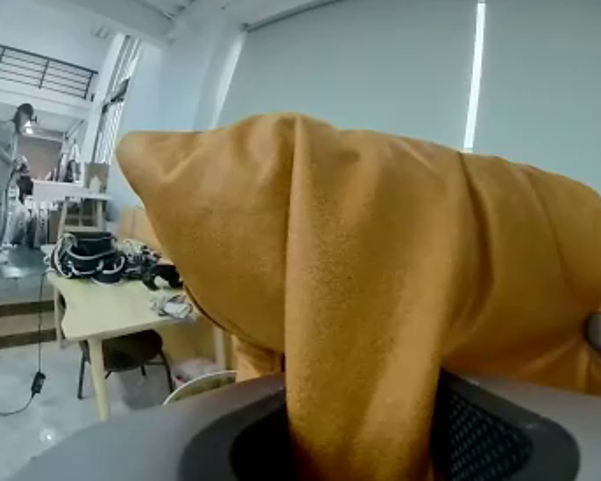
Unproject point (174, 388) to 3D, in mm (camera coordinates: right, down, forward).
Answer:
(-708, 781, 1324)

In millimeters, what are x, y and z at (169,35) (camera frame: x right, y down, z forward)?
(-1305, -1845, 2092)

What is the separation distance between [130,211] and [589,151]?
9.894ft

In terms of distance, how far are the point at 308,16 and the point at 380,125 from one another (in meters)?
0.996

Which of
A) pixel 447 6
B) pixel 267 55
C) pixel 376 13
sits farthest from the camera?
pixel 267 55

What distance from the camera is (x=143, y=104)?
235.2 centimetres

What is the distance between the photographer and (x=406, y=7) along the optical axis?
1023mm

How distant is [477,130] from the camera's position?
83.9 centimetres

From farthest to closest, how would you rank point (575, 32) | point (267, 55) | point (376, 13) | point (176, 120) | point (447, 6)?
point (176, 120), point (267, 55), point (376, 13), point (447, 6), point (575, 32)

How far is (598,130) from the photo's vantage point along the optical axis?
0.536m

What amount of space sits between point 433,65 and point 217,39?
4.989ft

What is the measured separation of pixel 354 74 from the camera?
1204 millimetres

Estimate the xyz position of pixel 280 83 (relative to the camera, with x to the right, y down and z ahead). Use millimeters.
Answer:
(-157, -946, 1505)

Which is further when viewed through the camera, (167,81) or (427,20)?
(167,81)

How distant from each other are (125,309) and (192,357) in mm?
578

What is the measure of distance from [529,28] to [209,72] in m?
1.903

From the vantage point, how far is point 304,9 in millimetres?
1408

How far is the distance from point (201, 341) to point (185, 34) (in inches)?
95.74

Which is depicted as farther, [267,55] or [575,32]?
[267,55]

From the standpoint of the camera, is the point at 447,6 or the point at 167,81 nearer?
the point at 447,6

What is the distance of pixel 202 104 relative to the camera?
1741 millimetres

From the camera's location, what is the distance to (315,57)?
1.357 m

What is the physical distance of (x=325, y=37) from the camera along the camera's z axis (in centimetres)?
131.8
